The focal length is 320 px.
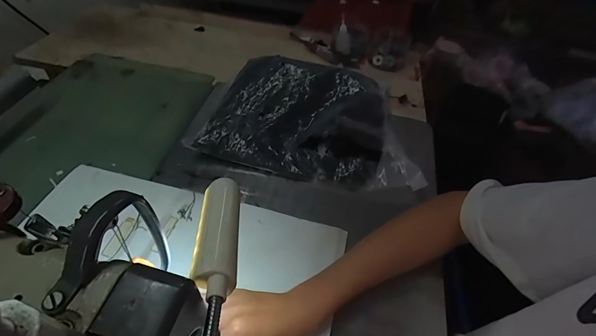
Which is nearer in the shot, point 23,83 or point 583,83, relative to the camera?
point 23,83

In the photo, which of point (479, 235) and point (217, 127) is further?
point (217, 127)

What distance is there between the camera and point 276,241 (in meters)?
0.414

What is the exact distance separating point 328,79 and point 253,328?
1.392 feet

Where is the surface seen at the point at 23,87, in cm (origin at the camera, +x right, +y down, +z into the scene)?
(-41.2, -12.0, 47.5)

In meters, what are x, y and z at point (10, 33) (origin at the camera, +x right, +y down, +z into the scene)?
(-0.837, -0.392, 0.921)

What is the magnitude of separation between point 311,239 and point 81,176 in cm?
33.6

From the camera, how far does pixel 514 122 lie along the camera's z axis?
0.921 m

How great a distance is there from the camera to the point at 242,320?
0.956 feet

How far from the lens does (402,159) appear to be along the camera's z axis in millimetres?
474

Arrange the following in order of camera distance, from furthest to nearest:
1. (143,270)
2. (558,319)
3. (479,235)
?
1. (479,235)
2. (558,319)
3. (143,270)

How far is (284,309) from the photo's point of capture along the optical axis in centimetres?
31.7

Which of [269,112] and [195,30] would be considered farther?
[195,30]

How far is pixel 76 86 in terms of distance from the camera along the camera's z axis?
1.894ft

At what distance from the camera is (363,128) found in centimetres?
48.2

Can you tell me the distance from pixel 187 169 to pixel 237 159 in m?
0.079

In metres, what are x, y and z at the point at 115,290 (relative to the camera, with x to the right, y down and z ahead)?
(-0.078, 0.052, 0.135)

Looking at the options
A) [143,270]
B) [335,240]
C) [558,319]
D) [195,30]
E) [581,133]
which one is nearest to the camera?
[143,270]

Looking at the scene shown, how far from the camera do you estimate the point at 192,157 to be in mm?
472

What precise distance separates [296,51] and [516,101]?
74.2 centimetres

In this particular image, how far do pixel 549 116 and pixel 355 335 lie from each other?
913 millimetres

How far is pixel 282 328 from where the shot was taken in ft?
0.995

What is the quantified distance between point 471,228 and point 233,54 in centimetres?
61.3
